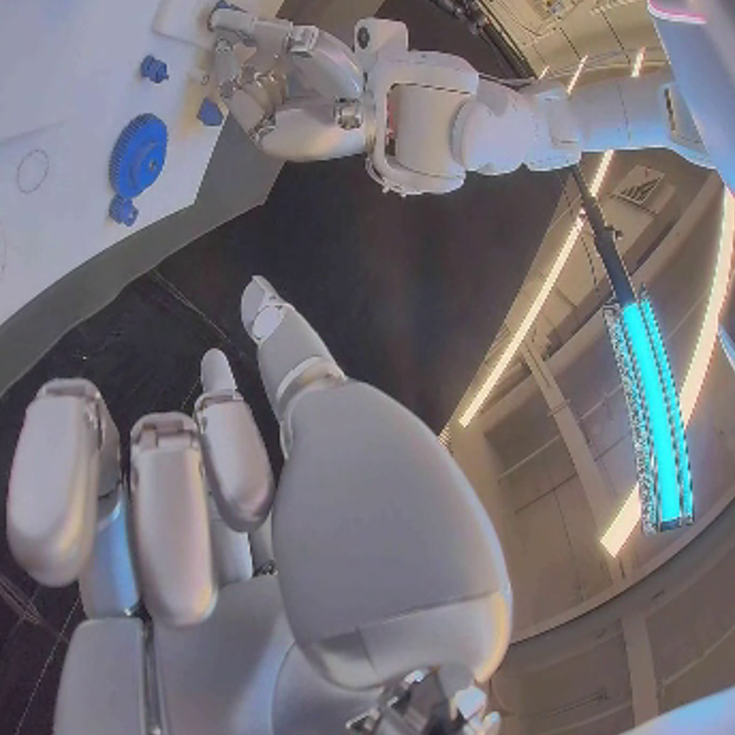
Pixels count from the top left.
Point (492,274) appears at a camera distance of 4.2ft.
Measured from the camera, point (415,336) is 4.2ft away.
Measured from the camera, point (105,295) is 0.8ft away.
